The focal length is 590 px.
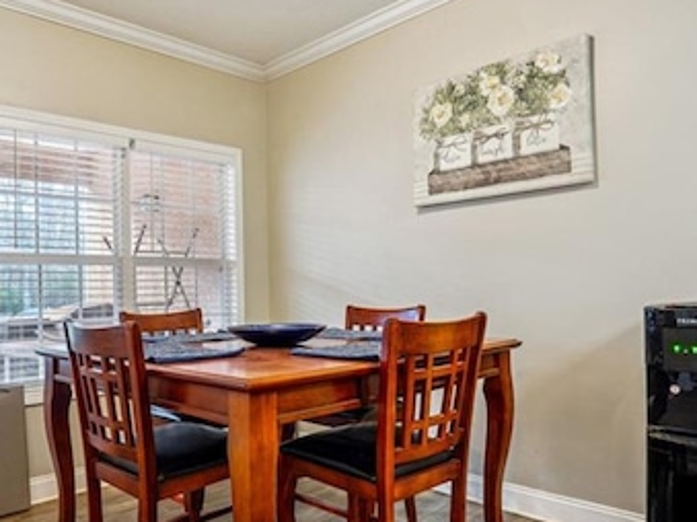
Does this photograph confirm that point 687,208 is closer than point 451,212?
Yes

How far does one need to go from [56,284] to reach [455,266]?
7.09 ft

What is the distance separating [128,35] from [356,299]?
6.75ft

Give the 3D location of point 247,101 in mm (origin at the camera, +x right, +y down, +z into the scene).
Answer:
(-725, -1099, 4154)

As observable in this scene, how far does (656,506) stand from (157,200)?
116 inches

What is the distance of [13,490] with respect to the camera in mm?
2661

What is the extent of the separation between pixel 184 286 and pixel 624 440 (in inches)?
101

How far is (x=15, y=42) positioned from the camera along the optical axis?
2.98m

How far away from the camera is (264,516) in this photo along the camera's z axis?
1.40 m

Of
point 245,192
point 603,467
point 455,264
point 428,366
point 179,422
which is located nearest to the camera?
point 428,366

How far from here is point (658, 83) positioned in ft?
8.53

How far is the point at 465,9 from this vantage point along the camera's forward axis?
3191mm

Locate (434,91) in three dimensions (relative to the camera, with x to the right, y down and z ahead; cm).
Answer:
(43, -87, 324)

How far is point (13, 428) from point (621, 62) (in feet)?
10.6

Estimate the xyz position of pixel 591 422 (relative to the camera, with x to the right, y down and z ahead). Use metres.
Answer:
(1.05, 0.72, 2.70)

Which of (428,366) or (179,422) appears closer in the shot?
(428,366)

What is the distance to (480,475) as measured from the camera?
3.07 m

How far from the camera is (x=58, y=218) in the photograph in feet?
10.2

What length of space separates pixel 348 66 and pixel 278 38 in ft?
1.56

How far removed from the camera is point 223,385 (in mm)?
1422

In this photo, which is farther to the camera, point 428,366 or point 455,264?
point 455,264

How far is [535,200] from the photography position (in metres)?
2.91

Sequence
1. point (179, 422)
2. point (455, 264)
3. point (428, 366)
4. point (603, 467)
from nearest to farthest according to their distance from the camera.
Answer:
point (428, 366), point (179, 422), point (603, 467), point (455, 264)
